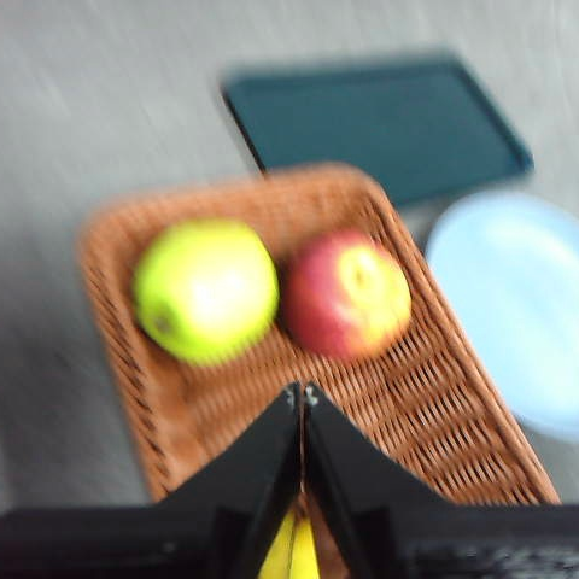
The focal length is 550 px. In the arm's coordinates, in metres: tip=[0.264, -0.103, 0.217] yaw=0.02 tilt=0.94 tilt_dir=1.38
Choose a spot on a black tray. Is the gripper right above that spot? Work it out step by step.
Black tray: pixel (384, 127)
Going straight down, the gripper lands at: (198, 542)
Offset right in the image: about 0.129 m
Offset up in the image: about 0.335 m
Image right, in the arm's axes = (cos(yaw), sin(yaw)) = (cos(0.02), sin(0.02)) = (1.000, 0.020)
Image up, in the arm's axes = (-sin(yaw), cos(yaw)) = (-0.020, 1.000)
Move = offset right * image right + offset up * image up = 0.129 * (1.000, 0.020) + 0.335 * (-0.020, 1.000) = (0.122, 0.338) m
New position = tip + move = (0.264, -0.103) + (0.122, 0.338) = (0.386, 0.235) m
Length of the move = sqrt(0.122^2 + 0.338^2) = 0.359 m
Lined up (within 0.02 m)? 0.359 >= 0.02, so no
